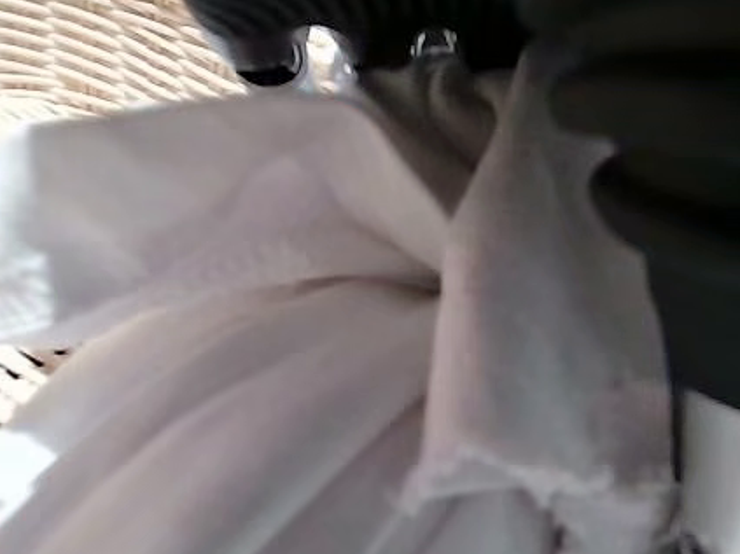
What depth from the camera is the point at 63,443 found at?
10.2 centimetres

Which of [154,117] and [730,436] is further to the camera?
[154,117]

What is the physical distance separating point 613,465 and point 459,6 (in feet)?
0.242

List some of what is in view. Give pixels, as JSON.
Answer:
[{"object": "white garment", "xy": [231, 498]}]

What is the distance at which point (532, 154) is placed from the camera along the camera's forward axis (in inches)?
3.31

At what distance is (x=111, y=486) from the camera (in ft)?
0.296

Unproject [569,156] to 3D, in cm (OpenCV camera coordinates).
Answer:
(3.0, -1.8, 8.4)

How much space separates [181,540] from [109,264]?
5.2 cm

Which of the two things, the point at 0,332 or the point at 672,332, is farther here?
the point at 0,332

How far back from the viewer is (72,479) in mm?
94

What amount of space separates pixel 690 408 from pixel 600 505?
24mm

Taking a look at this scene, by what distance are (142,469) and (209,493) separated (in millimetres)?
15

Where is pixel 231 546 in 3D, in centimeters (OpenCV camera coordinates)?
(-2.1, 4.1, 8.0)

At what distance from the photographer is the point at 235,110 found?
103mm

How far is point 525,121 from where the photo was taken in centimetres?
8.4

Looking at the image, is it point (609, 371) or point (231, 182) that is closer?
point (609, 371)

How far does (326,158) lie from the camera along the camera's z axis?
0.101 metres

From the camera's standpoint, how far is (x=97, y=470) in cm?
9.4
